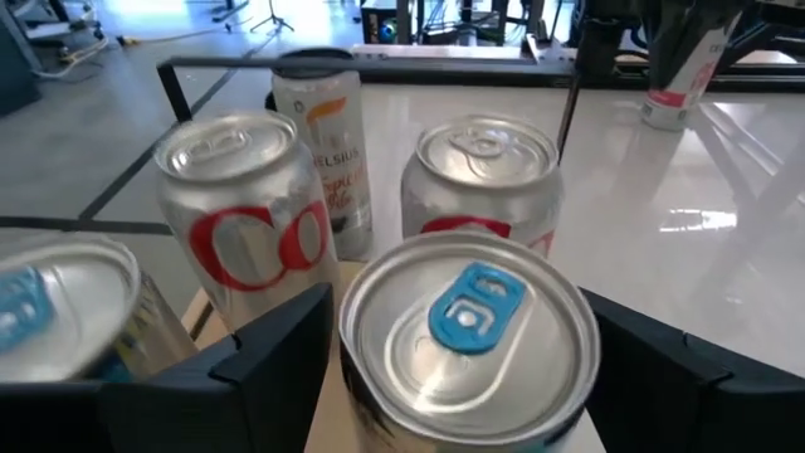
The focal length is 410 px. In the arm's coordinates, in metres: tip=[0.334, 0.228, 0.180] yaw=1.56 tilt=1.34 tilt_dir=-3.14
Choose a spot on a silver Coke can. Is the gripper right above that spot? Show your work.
Silver Coke can: at (242, 195)
Where the gripper would land: (444, 301)
Gap right in the picture ~ -0.070 m
Gap up in the picture ~ 0.049 m
Picture right, in the arm's axes = (cos(yaw), sin(yaw)) = (cos(1.56), sin(1.56)) = (0.011, 1.000)
Picture up, in the arm's axes = (-sin(yaw), cos(yaw)) = (-1.000, 0.011)
Move = gap right * picture right + gap up * picture up = -0.070 * (0.011, 1.000) + 0.049 * (-1.000, 0.011) = (-0.050, -0.069) m
Target = tip + move = (0.334, 0.228) + (-0.050, -0.069) = (0.284, 0.159) m
Length of the move = sqrt((-0.050)**2 + (-0.069)**2) = 0.085 m
Lined up (within 0.02 m)? 0.085 >= 0.02, so no
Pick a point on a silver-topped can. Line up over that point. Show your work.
Silver-topped can: at (482, 178)
Where the gripper would land: (444, 301)
Gap right in the picture ~ 0.017 m
Gap up in the picture ~ 0.052 m
Picture right, in the arm's axes = (cos(yaw), sin(yaw)) = (cos(1.56), sin(1.56)) = (0.011, 1.000)
Picture up, in the arm's axes = (-sin(yaw), cos(yaw)) = (-1.000, 0.011)
Move = gap right * picture right + gap up * picture up = 0.017 * (0.011, 1.000) + 0.052 * (-1.000, 0.011) = (-0.052, 0.018) m
Target = tip + move = (0.334, 0.228) + (-0.052, 0.018) = (0.282, 0.246) m
Length of the move = sqrt((-0.052)**2 + 0.018**2) = 0.055 m
Already lined up (within 0.02 m)? 0.055 >= 0.02, so no
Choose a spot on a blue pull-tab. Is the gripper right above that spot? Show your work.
Blue pull-tab: at (27, 307)
Where the gripper would land: (444, 301)
Gap right in the picture ~ -0.090 m
Gap up in the picture ~ -0.018 m
Picture right, in the arm's axes = (cos(yaw), sin(yaw)) = (cos(1.56), sin(1.56)) = (0.011, 1.000)
Picture up, in the arm's axes = (-sin(yaw), cos(yaw)) = (-1.000, 0.011)
Move = gap right * picture right + gap up * picture up = -0.090 * (0.011, 1.000) + (-0.018) * (-1.000, 0.011) = (0.017, -0.090) m
Target = tip + move = (0.334, 0.228) + (0.017, -0.090) = (0.351, 0.138) m
Length of the move = sqrt(0.017**2 + (-0.090)**2) = 0.092 m
Lined up (within 0.02 m)? 0.092 >= 0.02, so no
